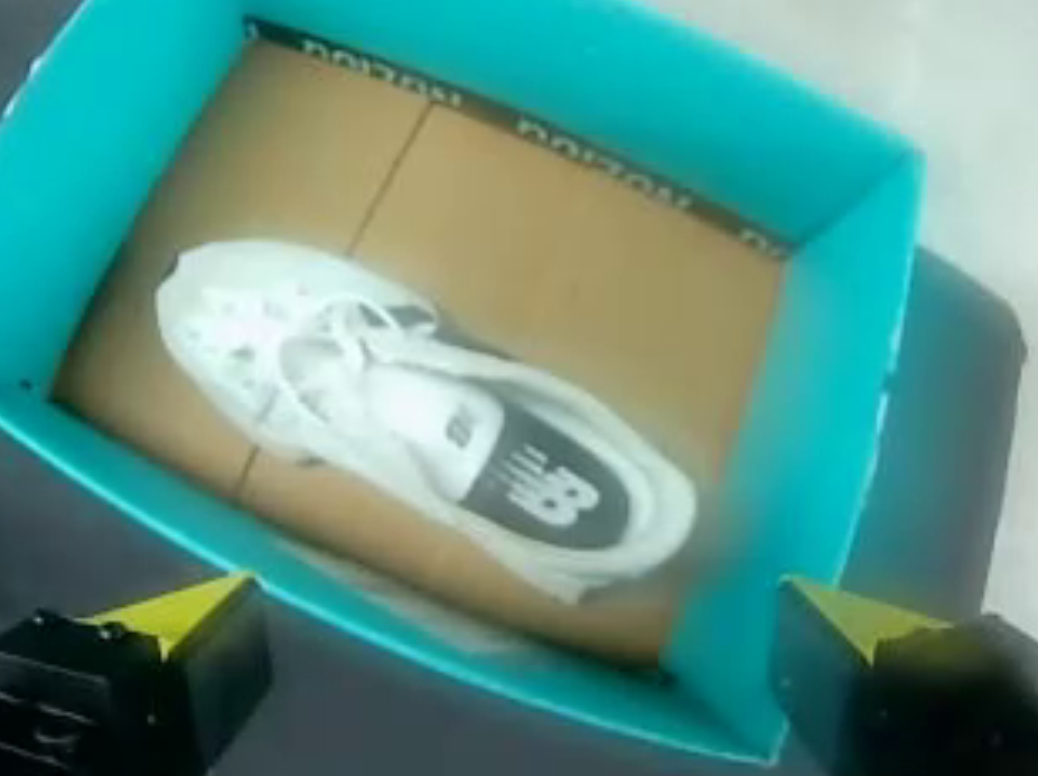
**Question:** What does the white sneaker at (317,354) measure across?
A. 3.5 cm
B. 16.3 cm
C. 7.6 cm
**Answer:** C

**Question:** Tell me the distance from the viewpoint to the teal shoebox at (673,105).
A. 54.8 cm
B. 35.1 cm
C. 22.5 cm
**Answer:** B

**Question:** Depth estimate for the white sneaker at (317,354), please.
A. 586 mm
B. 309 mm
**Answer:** B

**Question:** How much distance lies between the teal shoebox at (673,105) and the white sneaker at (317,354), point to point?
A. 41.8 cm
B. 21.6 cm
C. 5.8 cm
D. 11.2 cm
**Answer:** B

